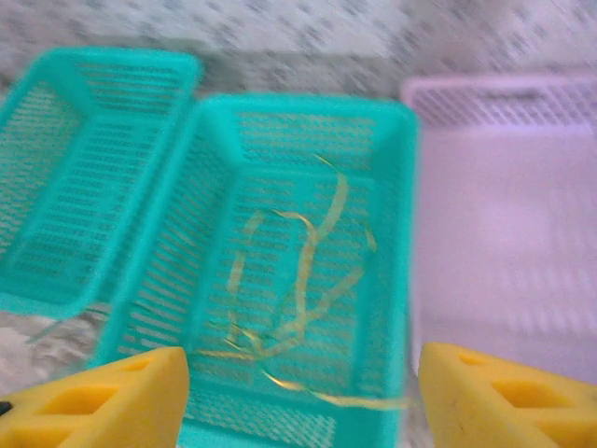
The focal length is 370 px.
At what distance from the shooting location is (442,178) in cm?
45.7

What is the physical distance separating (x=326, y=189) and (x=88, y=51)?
38.4 cm

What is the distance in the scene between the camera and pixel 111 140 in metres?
0.563

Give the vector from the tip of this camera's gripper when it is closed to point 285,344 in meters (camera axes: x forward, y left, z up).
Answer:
(0.303, 0.016, -0.096)

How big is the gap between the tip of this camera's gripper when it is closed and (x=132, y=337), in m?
0.304

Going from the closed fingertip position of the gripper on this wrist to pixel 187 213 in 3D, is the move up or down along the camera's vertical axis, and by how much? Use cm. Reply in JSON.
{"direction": "up", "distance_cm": 4.8}

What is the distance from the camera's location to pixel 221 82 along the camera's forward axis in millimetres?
563

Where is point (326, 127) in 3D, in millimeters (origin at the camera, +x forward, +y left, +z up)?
(427, -31, 114)

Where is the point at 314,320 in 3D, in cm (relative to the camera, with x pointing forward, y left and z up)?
(40.2, -1.7, -10.6)

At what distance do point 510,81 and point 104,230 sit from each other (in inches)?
21.29

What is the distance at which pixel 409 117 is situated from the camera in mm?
380

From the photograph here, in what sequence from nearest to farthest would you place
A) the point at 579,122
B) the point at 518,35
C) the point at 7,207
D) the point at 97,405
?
the point at 97,405 → the point at 518,35 → the point at 579,122 → the point at 7,207

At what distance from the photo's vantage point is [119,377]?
0.244 ft

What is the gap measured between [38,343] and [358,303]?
38.9cm

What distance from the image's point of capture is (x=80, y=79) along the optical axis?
0.540 m

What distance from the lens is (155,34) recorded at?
0.507m

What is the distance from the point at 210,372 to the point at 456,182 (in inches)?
14.45

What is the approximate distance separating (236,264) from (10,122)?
1.187ft

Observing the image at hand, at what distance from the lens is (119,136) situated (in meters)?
0.564

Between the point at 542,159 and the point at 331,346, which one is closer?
the point at 331,346

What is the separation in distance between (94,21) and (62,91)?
114mm

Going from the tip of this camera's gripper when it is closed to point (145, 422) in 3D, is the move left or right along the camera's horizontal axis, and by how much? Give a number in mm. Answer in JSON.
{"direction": "left", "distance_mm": 32}

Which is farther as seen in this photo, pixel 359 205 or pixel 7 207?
pixel 7 207

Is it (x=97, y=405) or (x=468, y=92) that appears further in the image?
(x=468, y=92)

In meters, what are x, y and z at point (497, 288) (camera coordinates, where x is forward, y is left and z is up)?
(0.392, -0.214, -0.070)

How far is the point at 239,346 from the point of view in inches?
15.83

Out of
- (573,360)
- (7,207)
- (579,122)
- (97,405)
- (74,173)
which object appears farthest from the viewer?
(74,173)
